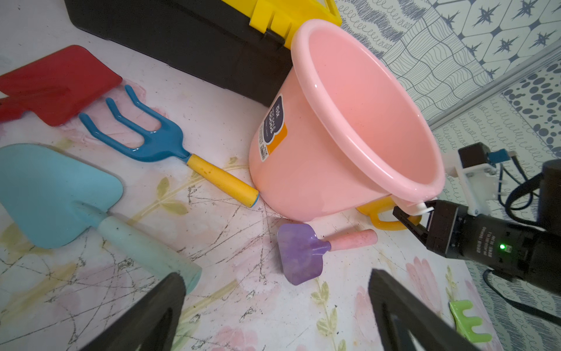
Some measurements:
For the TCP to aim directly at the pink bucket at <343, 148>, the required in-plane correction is 2.0 inches to the right and 1.4 inches up.
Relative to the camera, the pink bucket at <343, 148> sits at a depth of 5.8 inches.
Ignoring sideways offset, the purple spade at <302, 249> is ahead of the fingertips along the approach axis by 5.8 inches.
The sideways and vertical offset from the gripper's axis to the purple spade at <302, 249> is 1.5 inches to the right and 5.4 inches down.
